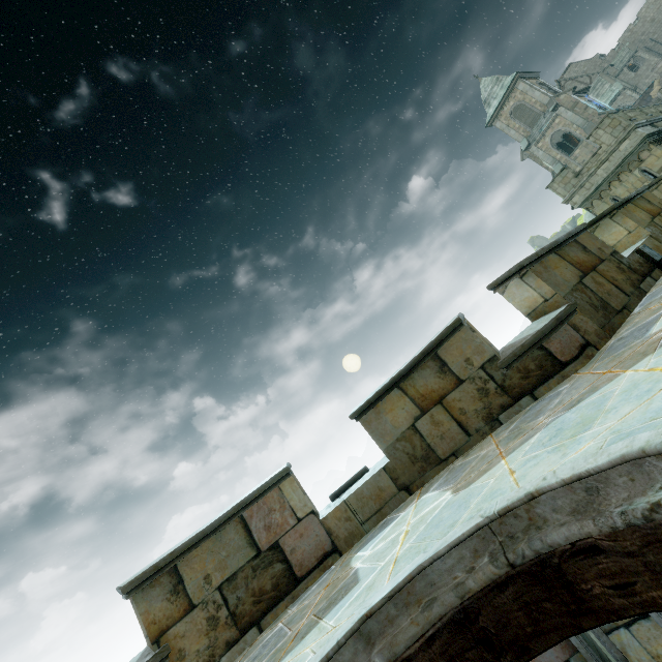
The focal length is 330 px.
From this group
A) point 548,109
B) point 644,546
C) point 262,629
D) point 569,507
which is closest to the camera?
point 644,546

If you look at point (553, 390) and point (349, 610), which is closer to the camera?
point (349, 610)

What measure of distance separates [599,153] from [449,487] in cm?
2111

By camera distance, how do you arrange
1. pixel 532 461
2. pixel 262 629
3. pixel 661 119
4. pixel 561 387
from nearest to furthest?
pixel 532 461
pixel 561 387
pixel 262 629
pixel 661 119

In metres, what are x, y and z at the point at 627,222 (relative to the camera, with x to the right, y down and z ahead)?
(5.94, -2.17, 6.63)

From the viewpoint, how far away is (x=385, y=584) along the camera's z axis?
251cm

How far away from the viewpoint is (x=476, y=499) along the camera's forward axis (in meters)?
2.69

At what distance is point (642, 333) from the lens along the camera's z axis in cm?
335

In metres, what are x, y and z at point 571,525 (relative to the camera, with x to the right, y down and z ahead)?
(1.26, 1.02, 1.73)

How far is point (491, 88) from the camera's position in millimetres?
40500

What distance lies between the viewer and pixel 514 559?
74.9 inches

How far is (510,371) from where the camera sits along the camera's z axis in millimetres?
4355

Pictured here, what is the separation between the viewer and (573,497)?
5.82ft

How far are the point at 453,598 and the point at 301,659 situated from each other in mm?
1325

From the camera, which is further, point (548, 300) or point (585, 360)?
point (548, 300)

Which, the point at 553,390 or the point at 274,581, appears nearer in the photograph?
the point at 553,390

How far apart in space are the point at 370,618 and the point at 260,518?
3003mm

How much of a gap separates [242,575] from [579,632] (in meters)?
3.96

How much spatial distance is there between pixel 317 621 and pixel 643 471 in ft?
9.42

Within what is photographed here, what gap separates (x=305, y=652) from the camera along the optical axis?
251cm

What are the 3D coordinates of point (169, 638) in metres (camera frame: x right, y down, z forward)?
(-1.88, 3.56, 3.83)

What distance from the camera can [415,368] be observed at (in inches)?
196

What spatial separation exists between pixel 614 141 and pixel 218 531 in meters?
22.9
